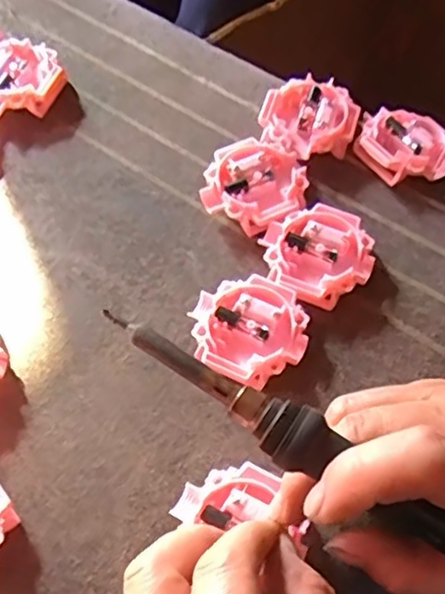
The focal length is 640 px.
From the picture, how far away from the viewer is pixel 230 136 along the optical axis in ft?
1.24

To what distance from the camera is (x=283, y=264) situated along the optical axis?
1.034 ft

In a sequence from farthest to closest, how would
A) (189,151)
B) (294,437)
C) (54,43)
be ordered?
1. (54,43)
2. (189,151)
3. (294,437)

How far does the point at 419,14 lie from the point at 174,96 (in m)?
0.55

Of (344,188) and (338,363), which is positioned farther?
(344,188)

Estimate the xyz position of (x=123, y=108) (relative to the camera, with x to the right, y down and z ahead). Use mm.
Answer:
(-58, -108, 392)

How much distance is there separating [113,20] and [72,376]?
247mm

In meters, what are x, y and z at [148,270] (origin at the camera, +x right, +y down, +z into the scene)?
(-0.038, -0.013, 0.333)

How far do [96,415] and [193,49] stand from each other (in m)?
0.24

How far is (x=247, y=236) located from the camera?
1.108ft

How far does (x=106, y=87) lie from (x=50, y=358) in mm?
179

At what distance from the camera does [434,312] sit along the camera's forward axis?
1.016ft

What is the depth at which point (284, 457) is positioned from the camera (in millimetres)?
209

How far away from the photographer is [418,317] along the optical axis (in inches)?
12.17

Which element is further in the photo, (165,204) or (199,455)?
(165,204)

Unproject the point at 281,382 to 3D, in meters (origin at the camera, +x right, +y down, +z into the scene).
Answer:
(0.028, 0.040, 0.293)

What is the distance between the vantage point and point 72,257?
339 millimetres

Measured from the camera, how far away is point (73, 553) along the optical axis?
26.0cm

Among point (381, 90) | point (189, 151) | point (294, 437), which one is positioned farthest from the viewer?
point (381, 90)

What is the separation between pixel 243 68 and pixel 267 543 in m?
0.29

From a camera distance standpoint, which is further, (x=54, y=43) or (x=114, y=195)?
(x=54, y=43)

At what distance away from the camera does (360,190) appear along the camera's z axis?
35.3 centimetres

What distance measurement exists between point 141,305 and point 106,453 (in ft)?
0.26
